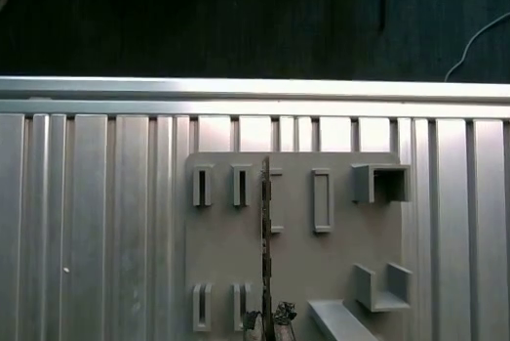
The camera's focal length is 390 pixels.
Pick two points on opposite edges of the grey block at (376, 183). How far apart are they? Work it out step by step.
Real span: about 4.7 cm
Opposite edges: (354, 183), (409, 183)
Span in pixels = 409 - 354 = 55 px
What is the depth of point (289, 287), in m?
0.364
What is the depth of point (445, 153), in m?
0.386
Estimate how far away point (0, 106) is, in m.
0.364
